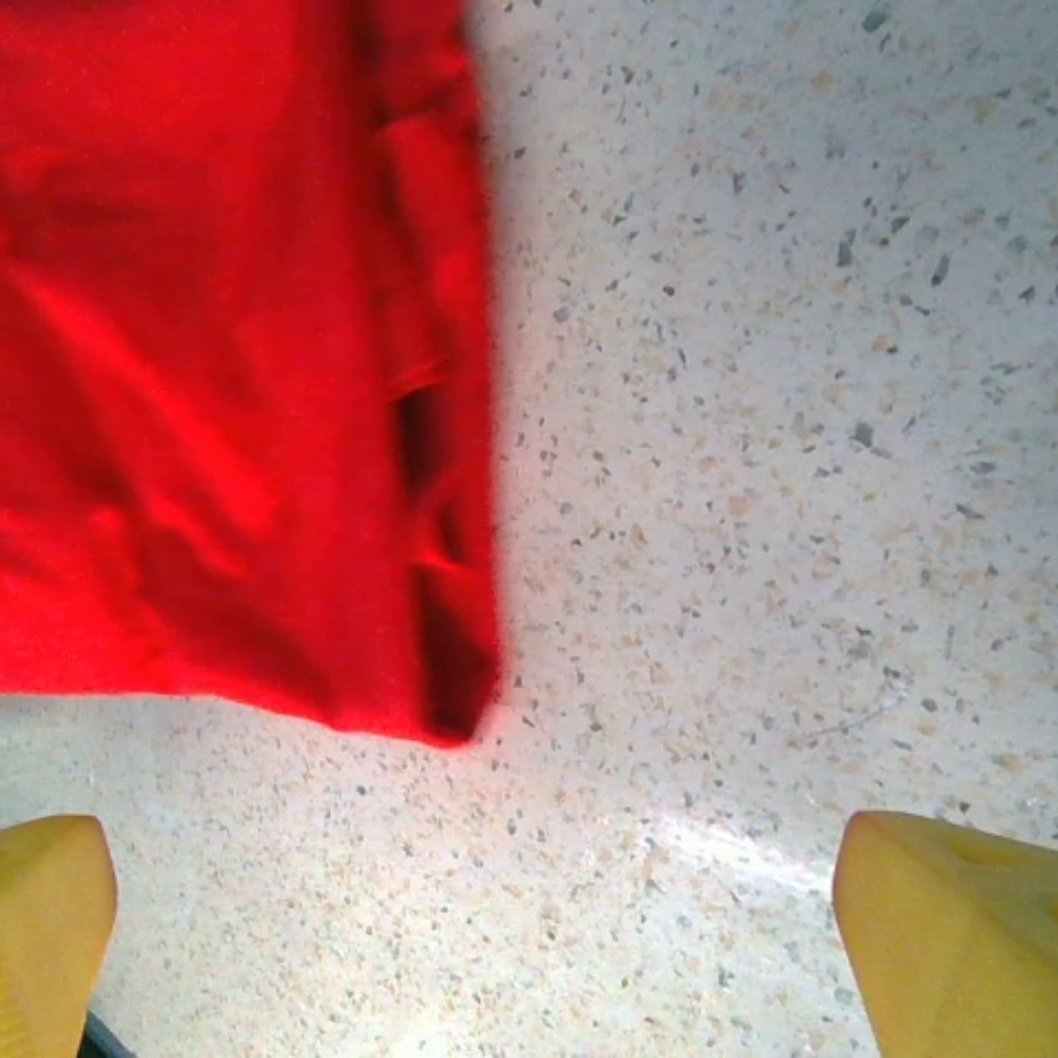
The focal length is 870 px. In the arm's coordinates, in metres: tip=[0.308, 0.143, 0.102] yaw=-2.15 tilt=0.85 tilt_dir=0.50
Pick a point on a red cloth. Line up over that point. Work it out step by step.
Red cloth: pixel (120, 274)
Where the gripper would land: (826, 689)
Offset right in the image ≈ -0.173 m
Offset up in the image ≈ 0.094 m
Image right, in the arm's axes = (cos(yaw), sin(yaw)) = (cos(-2.15), sin(-2.15)) = (-0.547, -0.837)
Image up, in the arm's axes = (-sin(yaw), cos(yaw)) = (0.837, -0.547)
Move = offset right · image right + offset up · image up = -0.173 · (-0.547, -0.837) + 0.094 · (0.837, -0.547) = (0.173, 0.093) m
Goal = tip + move = (0.308, 0.143) + (0.173, 0.093) = (0.481, 0.236) m
Length of the move = √(0.173² + 0.093²) = 0.196 m
Lined up before the move (within 0.02 m)? 0.196 ≥ 0.02, so no
